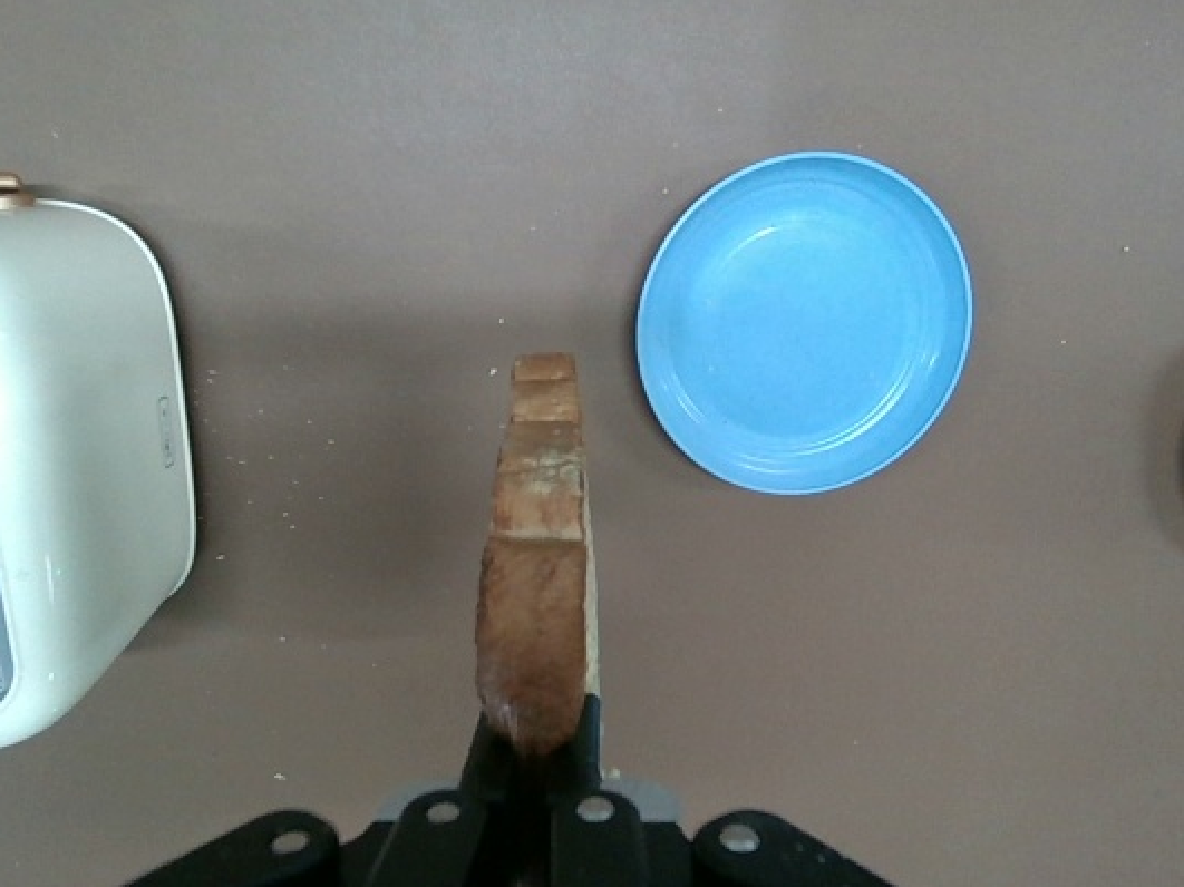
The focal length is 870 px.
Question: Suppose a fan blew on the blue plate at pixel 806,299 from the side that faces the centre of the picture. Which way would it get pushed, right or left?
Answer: right

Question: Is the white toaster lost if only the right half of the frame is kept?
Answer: yes

